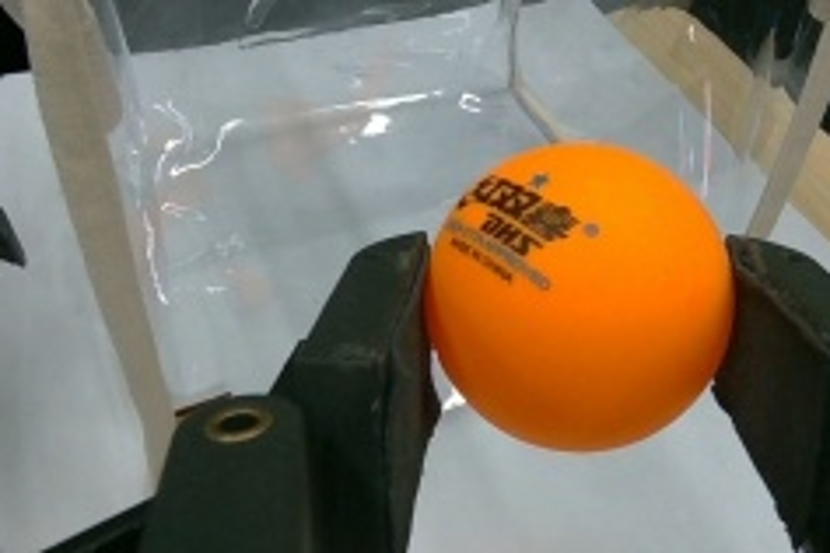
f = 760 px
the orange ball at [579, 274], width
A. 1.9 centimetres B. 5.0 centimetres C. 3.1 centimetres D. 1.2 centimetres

C. 3.1 centimetres

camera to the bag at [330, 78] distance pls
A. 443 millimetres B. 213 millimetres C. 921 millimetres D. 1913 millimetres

A. 443 millimetres

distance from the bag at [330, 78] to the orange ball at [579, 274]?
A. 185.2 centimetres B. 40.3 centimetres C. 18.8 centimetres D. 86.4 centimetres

B. 40.3 centimetres

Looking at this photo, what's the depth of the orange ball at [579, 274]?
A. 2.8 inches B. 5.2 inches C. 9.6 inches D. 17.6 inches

A. 2.8 inches

